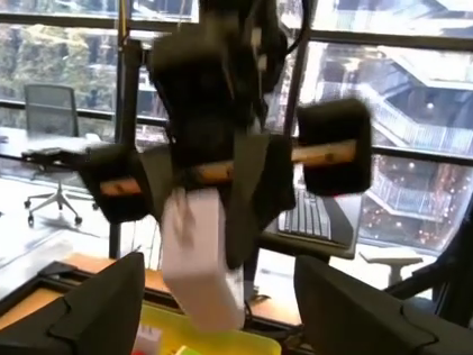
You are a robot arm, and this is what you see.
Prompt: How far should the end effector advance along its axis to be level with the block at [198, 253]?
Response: 5 centimeters

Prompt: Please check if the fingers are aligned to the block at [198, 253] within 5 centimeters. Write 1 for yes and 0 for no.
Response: 1

